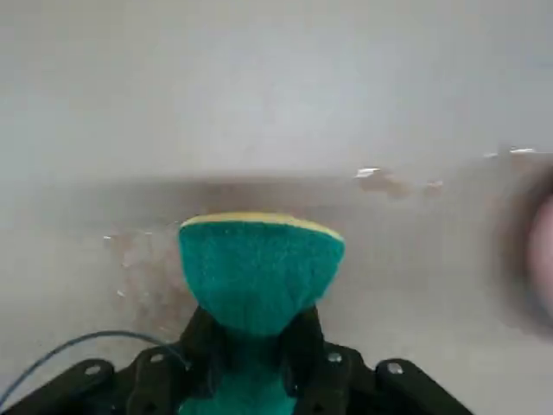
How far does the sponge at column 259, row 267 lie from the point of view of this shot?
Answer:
Roughly 12.1 cm.
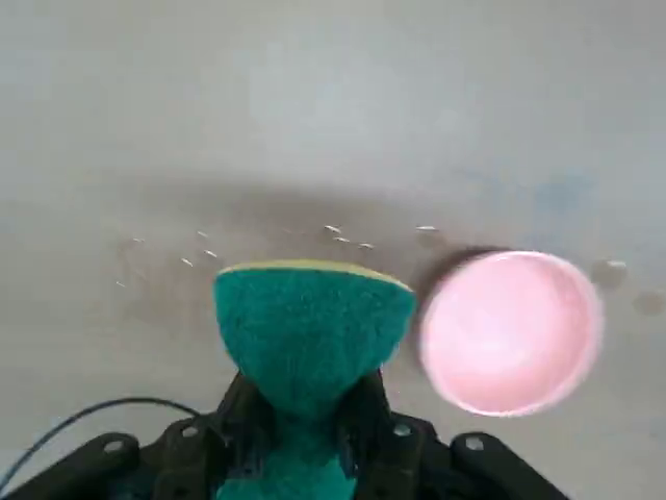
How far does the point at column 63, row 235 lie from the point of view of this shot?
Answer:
Roughly 33.2 cm.
